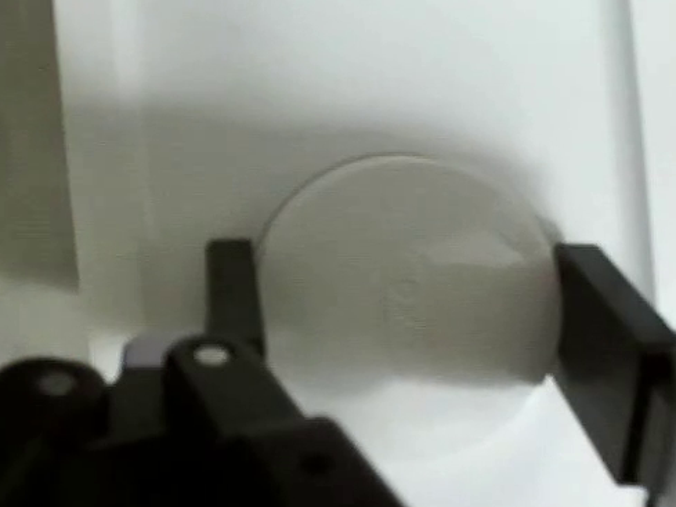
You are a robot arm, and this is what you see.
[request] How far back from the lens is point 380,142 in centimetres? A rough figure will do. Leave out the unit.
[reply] 17
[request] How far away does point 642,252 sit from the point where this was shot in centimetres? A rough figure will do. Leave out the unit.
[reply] 18
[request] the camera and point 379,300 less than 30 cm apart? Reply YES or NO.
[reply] YES
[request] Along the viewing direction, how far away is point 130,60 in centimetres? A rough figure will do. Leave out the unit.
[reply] 17
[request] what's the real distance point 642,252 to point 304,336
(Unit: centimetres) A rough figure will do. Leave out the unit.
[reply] 6
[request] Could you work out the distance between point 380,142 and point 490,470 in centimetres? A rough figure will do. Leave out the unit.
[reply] 6
